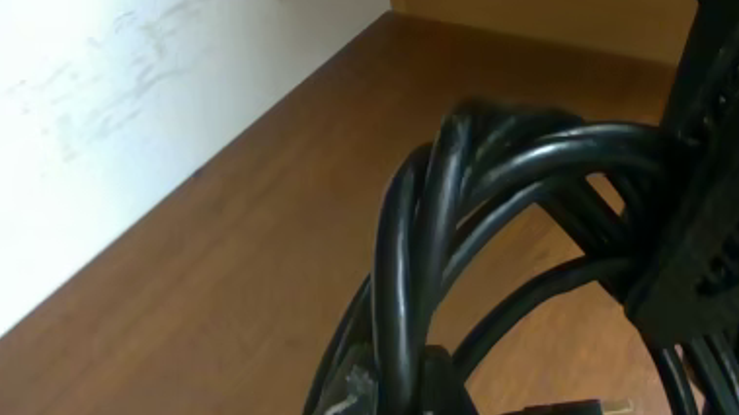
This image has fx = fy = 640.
range delta point [492, 12] minus point [186, 275]: 25 centimeters
extra depth of point [12, 36] over point [720, 336]: 41 centimeters
point [151, 112] depth value: 70 centimeters
camera range to point [283, 145]: 80 centimeters
point [661, 236] camera range: 13 centimeters
point [720, 336] distance from point [12, 36]: 59 centimeters
range point [283, 145] to point [661, 236]: 69 centimeters
